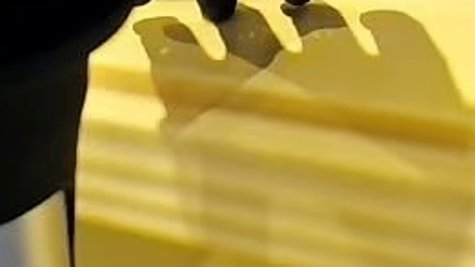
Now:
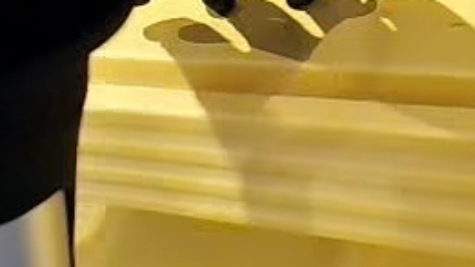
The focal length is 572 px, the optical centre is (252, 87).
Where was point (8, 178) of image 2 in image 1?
on the gripper
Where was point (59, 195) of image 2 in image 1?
on the gripper
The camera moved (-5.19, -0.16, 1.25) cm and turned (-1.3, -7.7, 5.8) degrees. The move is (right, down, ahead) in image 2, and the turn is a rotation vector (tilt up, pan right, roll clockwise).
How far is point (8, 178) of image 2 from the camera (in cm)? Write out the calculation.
In image 1: it moves with the camera, so can't triangulate
Estimated depth ≈ 6.7 cm
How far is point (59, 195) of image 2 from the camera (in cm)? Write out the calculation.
In image 1: it moves with the camera, so can't triangulate
Estimated depth ≈ 7.5 cm
